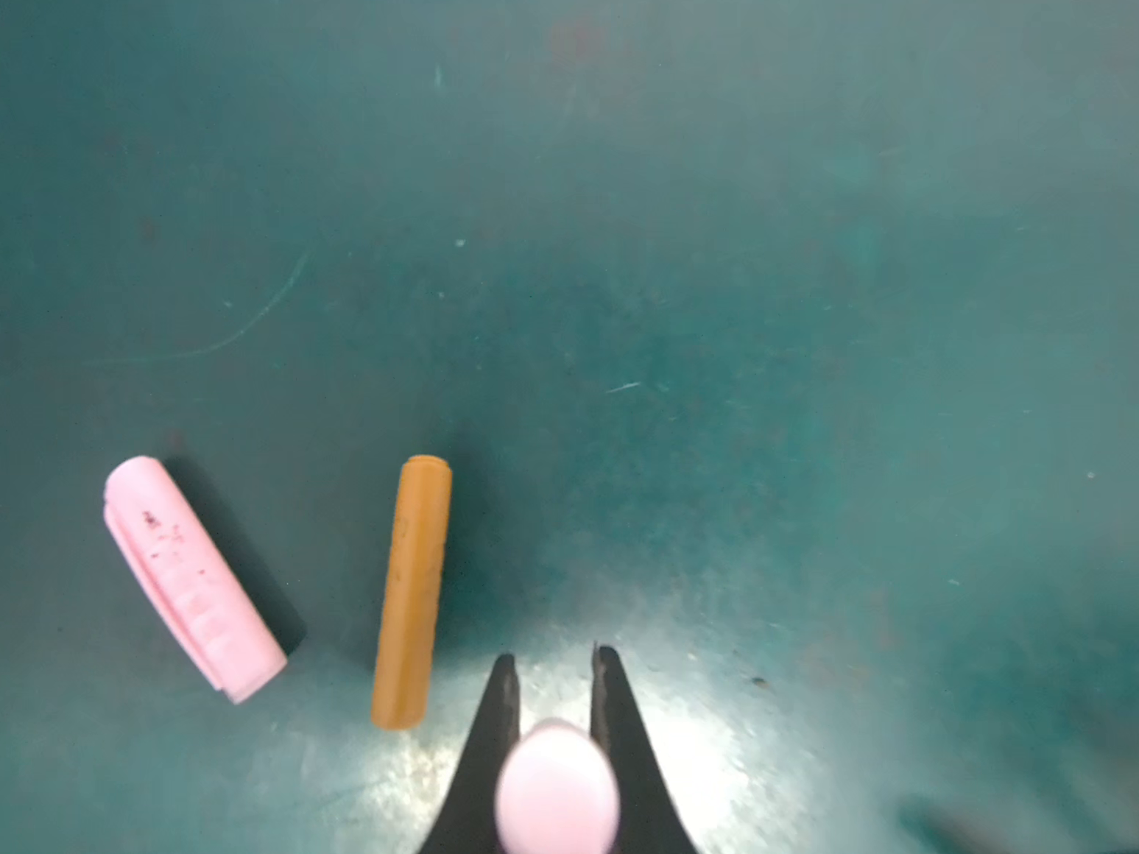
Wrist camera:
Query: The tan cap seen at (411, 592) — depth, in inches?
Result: The depth is 4.6 inches.
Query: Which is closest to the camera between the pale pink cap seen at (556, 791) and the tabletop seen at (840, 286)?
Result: The pale pink cap is closest.
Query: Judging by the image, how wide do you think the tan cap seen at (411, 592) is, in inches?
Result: 0.5 inches or so.
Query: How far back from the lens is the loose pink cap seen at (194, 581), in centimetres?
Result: It's 11.6 centimetres away.
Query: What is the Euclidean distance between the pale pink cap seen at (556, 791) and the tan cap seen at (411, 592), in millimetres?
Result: approx 65 millimetres
